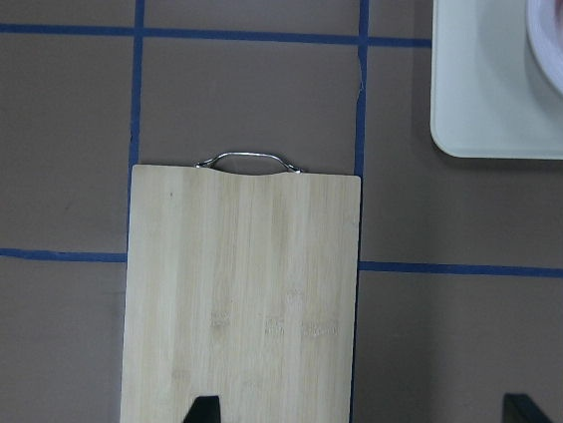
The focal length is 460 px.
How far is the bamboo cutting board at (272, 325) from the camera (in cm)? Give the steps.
Actual size ≈ 24.1 cm
Opposite edges: (126, 318), (352, 330)
Apparent size = √((352 - 126)² + (330 - 318)²) = 226 px
Distance from the camera = focal length × actual size / apparent size = 460 × 24.1 / 226 = 49.1 cm
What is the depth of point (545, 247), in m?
0.497
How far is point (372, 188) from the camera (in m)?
0.499
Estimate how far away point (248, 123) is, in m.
0.498
